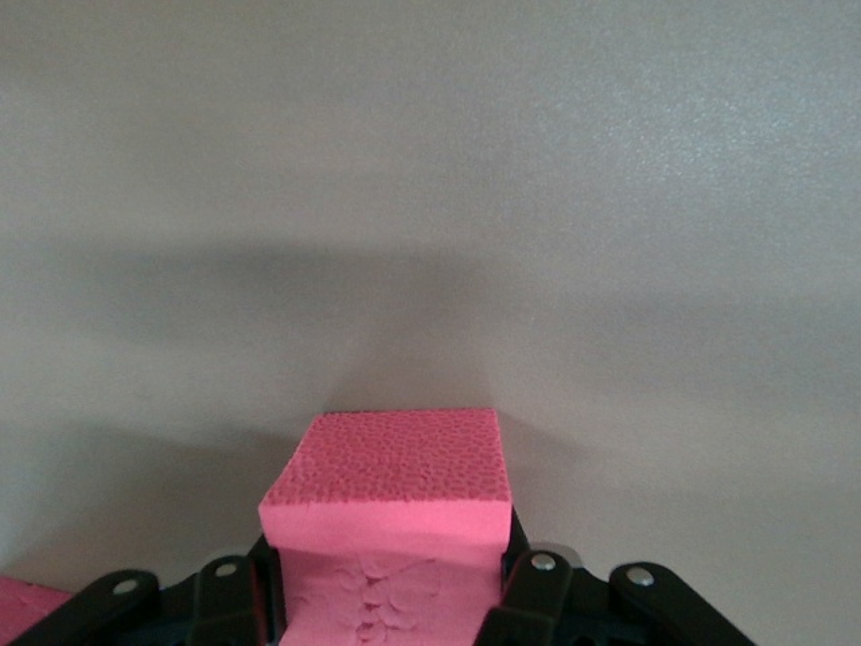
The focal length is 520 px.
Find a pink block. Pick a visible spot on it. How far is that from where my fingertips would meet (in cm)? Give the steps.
Where the fingertips would meet: pixel (399, 514), depth ~ 16.4 cm
Pink block: pixel (386, 512), depth ~ 11.3 cm
Forward = object depth - fingertip depth = 11.3 - 16.4 = -5.1 cm
Right of the fingertips ~ 0.1 cm
Down from the fingertips ~ -1.9 cm
Total distance = sqrt(forward**2 + right**2 + down**2) = sqrt((-5.1)**2 + 0.1**2 + (-1.9)**2) = 5.4 cm
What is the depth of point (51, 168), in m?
0.17
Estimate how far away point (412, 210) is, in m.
0.16
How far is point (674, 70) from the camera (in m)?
0.15
